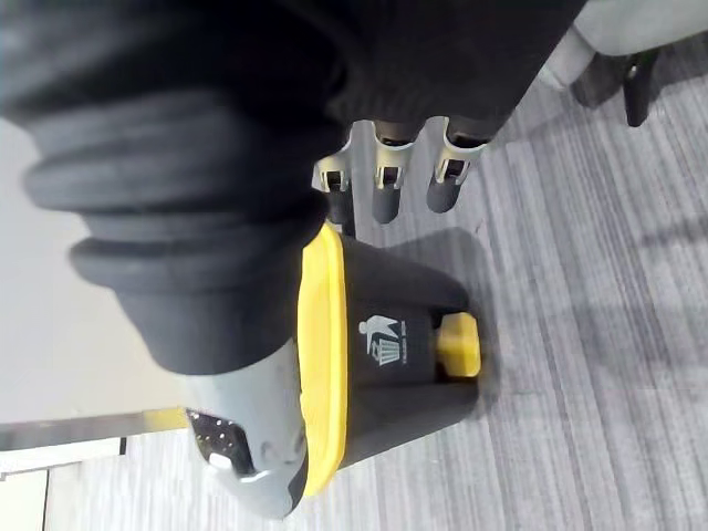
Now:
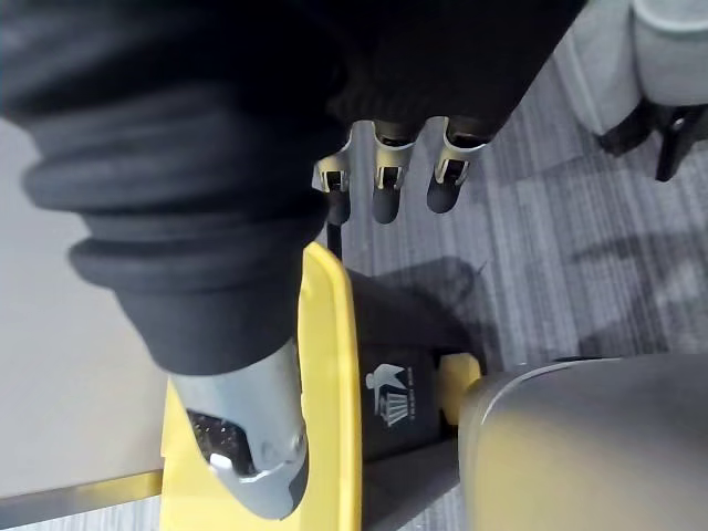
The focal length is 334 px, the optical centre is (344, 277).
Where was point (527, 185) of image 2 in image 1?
[515, 146]
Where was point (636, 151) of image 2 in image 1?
[610, 102]
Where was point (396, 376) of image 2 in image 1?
[389, 327]
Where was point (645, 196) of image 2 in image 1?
[620, 142]
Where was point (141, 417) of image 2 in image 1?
hidden
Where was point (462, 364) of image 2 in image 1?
[463, 319]
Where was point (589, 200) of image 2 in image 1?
[570, 154]
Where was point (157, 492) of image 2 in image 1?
hidden
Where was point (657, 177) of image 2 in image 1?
[629, 123]
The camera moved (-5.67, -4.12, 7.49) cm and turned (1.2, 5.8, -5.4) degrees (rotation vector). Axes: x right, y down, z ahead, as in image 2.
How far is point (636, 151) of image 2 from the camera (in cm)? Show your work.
Same point in image 1: (610, 102)
Lens distortion: small
Corrected for the turn = (610, 102) rotated by (-1.2, -5.8, 5.4) degrees = (570, 145)
Shift in x = 570 - 636 = -66 px
Pixels from centre = 570 - 344 = 226 px
Depth = (focal length · move right - pixels from centre · move ahead) / shift = (334 · (-5.67) - 226 · 7.49) / (-66) = (-1893.78 - 1692.74) / (-66) = -3586.52 / (-66) = 54.3 cm
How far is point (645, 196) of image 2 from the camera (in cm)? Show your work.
Same point in image 1: (620, 142)
Lens distortion: small
Corrected for the turn = (620, 142) rotated by (-1.2, -5.8, 5.4) degrees = (576, 183)
Shift in x = 576 - 645 = -69 px
Pixels from centre = 576 - 344 = 232 px
Depth = (focal length · move right - pixels from centre · move ahead) / shift = (334 · (-5.67) - 232 · 7.49) / (-69) = (-1893.78 - 1737.68) / (-69) = -3631.46 / (-69) = 52.6 cm
